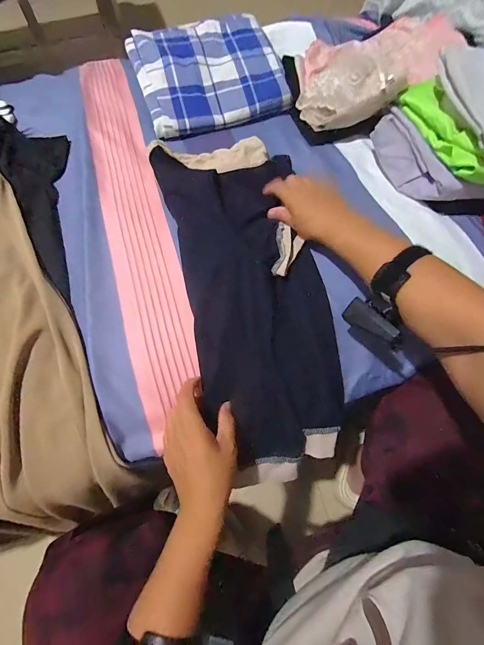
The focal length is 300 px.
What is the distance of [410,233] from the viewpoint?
466mm

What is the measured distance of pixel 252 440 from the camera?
15.95 inches

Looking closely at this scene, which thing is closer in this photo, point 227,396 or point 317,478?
point 227,396

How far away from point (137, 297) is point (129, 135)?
0.359 m

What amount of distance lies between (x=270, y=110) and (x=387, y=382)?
0.537m

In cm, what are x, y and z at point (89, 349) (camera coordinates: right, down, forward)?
(-20.5, 3.7, 40.2)

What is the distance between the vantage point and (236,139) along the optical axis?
1.912 feet

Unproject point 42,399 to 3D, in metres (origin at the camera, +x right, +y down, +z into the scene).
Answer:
(-0.246, 0.095, 0.369)

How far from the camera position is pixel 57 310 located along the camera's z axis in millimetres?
408

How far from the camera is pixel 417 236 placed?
1.532 ft

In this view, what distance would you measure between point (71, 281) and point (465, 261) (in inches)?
23.59

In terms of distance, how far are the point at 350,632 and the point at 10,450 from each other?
394 millimetres

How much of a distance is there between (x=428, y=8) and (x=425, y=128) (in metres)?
0.498

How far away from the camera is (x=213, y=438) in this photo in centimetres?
34.8

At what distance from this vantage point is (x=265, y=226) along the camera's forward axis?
0.462 m

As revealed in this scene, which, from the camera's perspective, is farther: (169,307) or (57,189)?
(57,189)

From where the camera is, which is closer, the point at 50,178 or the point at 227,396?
the point at 227,396

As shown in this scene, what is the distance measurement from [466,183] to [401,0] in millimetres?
683

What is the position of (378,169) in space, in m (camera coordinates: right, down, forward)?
(0.240, -0.269, 0.526)

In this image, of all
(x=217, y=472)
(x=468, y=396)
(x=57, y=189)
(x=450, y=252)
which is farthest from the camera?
(x=57, y=189)

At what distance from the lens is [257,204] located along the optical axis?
0.478 m

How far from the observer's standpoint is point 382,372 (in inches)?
17.25

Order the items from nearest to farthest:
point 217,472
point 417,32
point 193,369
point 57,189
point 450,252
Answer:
point 217,472 < point 193,369 < point 450,252 < point 57,189 < point 417,32
